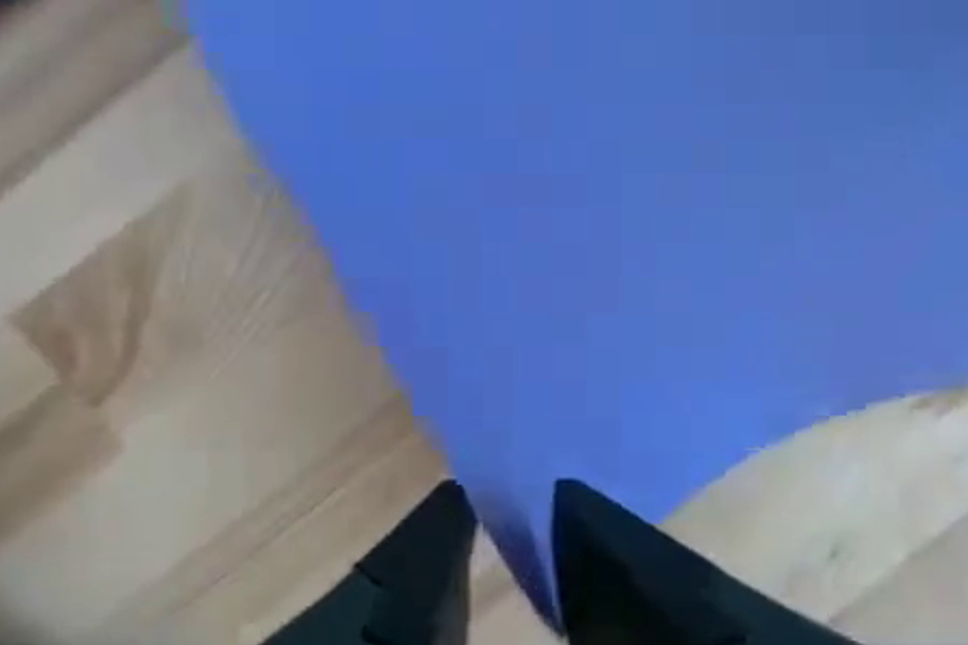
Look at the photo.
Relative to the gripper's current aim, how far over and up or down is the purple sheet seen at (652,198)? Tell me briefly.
0.045 m to the right and 0.041 m up.
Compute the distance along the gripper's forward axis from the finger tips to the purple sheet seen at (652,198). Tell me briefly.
The purple sheet seen at (652,198): 0.106 m.
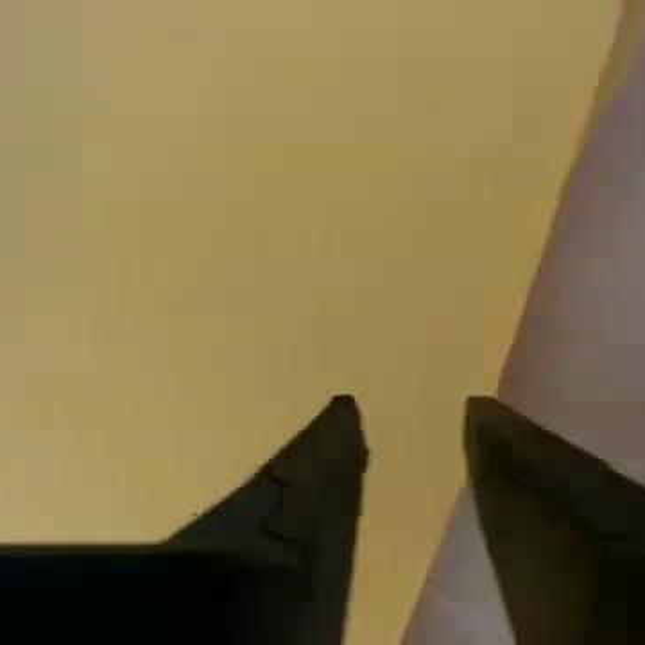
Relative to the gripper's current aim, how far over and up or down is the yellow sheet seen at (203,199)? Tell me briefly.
0.061 m to the left and 0.029 m up.
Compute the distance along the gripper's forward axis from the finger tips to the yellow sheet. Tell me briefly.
The yellow sheet: 0.083 m.
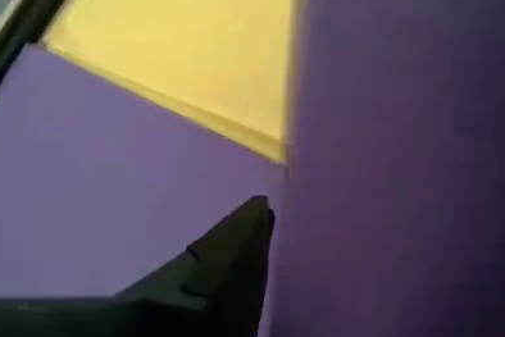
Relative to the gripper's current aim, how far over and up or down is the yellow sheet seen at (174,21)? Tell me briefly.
0.117 m to the left and 0.034 m up.
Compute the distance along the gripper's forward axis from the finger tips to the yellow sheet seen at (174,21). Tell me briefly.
The yellow sheet seen at (174,21): 0.291 m.
